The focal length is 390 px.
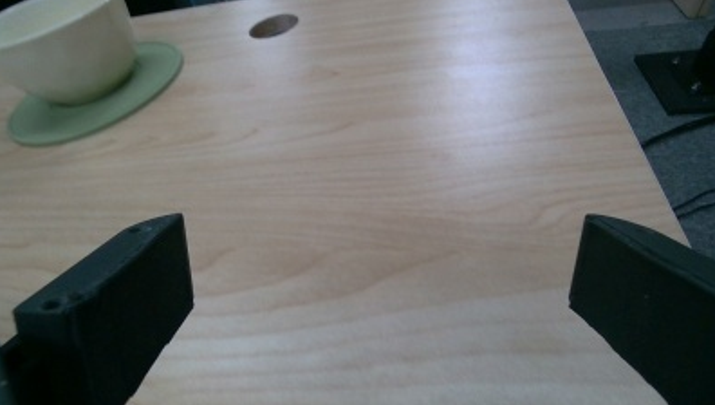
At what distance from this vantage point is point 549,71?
0.799 ft

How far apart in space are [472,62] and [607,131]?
100 mm

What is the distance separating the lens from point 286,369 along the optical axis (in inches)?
5.94

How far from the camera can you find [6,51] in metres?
0.267

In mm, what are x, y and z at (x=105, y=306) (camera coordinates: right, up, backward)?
(-40, -16, -61)

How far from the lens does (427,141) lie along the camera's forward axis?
22.2 centimetres

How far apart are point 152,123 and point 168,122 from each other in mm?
15

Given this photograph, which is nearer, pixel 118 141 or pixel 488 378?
pixel 488 378

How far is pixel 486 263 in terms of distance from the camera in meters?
0.165

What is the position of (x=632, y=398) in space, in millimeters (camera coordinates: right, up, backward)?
(87, -62, -125)

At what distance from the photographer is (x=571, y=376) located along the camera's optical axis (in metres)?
0.132

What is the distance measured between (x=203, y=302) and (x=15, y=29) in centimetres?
33.8

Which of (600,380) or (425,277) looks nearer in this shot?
(600,380)

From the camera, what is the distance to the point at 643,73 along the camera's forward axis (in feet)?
4.192

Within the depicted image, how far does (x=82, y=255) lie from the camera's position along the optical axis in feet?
0.690

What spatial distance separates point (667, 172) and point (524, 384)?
118.4cm

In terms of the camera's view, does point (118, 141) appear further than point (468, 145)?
Yes

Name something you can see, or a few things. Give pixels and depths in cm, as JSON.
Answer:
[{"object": "bowl", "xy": [58, 42], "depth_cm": 27.5}]
